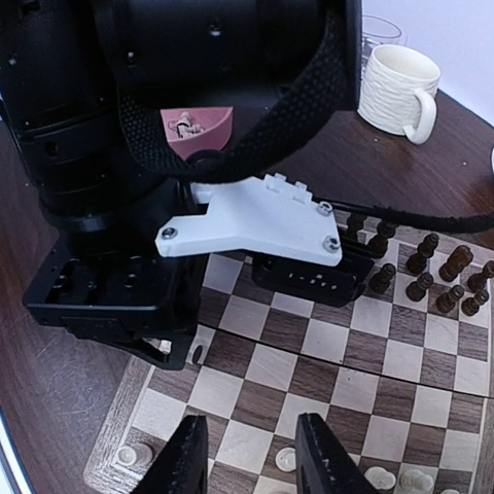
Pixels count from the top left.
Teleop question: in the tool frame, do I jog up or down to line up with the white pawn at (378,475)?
Down.
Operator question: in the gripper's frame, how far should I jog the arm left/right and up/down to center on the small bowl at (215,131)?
3.6 cm to the left, then 5.4 cm up.
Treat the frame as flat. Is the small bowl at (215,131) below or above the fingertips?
Above.
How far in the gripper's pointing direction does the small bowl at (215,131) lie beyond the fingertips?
Around 31.0 cm.
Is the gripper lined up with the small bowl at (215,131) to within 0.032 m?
No.
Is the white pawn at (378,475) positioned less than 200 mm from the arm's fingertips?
Yes.
